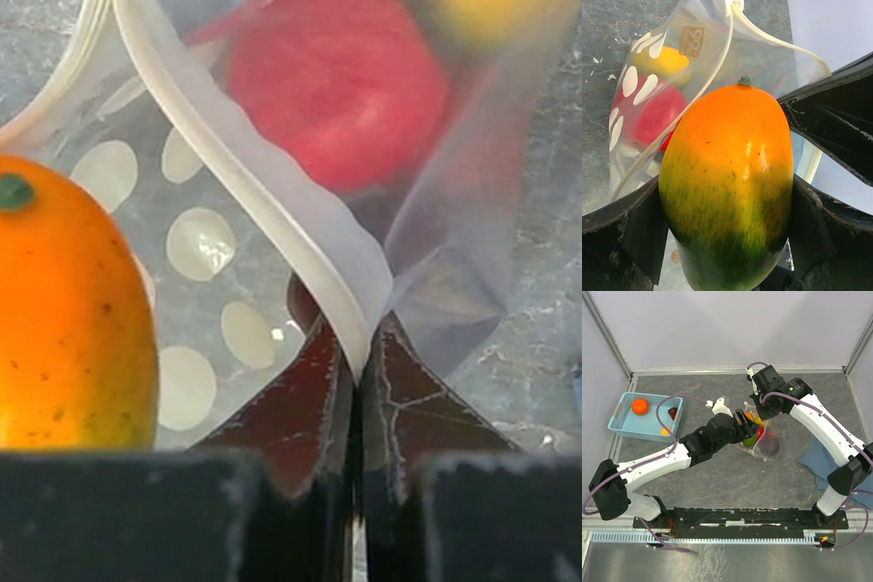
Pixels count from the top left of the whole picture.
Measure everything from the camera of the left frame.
Query: Camera distance of point column 537, row 306? No need to be exact. Tell me briefly.
Result: The depth of point column 537, row 306 is 39 cm.
Query: Assess if point column 485, row 375 is at a larger distance from the camera than point column 280, row 495.
Result: Yes
Query: How far off is point column 31, row 308 from point column 513, row 535? No need to be exact. Tell me briefly.
Result: The distance separating point column 513, row 535 and point column 31, row 308 is roughly 10 cm.
Query: How much distance separates the camera from point column 31, row 308? No need to be exact. Tell me briefly.
Result: In this image, the depth of point column 31, row 308 is roughly 12 cm.
Query: What depth would a depth sensor at the camera report for point column 513, row 535? No need to be exact. Tell me briefly.
Result: Point column 513, row 535 sits 3 cm from the camera.
Query: If I'm looking through this camera, how far away is point column 22, row 228? No need to be exact. Tell me briefly.
Result: The z-distance from the camera to point column 22, row 228 is 13 cm.
